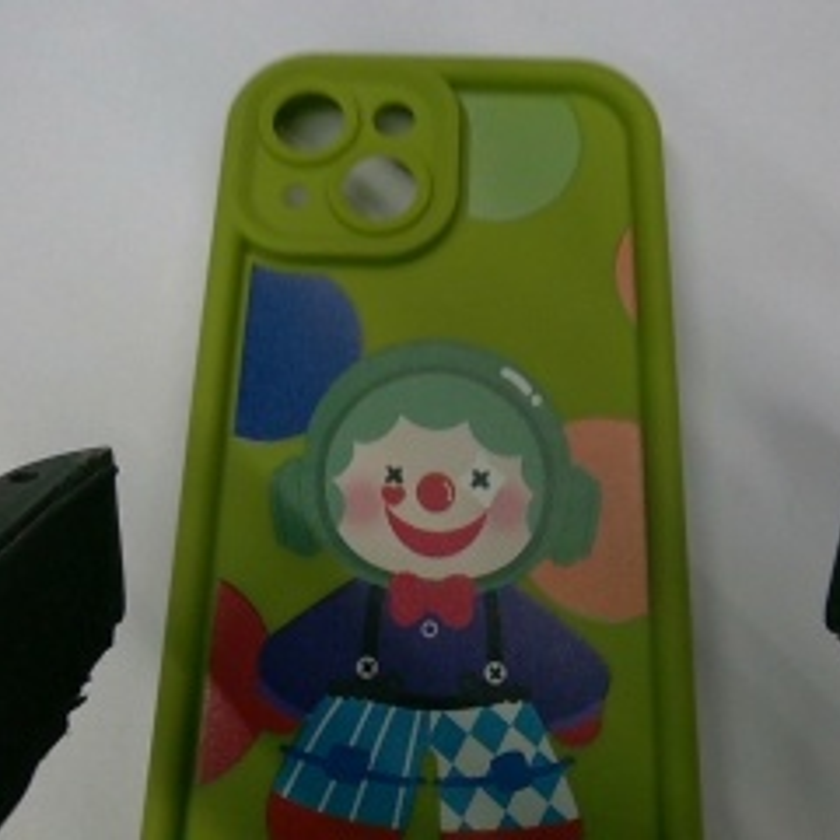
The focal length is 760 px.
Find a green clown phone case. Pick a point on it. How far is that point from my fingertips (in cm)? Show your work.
Where the fingertips would meet: at (459, 464), depth: about 11.2 cm
Green clown phone case: at (428, 659), depth: about 10.9 cm
Forward = object depth - fingertip depth = 10.9 - 11.2 = -0.3 cm
Right of the fingertips: about -0.5 cm
Down from the fingertips: about 2.8 cm
Distance = sqrt(forward^2 + right^2 + down^2) = sqrt((-0.3)^2 + (-0.5)^2 + 2.8^2) = 2.9 cm
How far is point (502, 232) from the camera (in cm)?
12.8
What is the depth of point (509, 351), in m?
0.12
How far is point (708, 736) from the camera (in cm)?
11.4
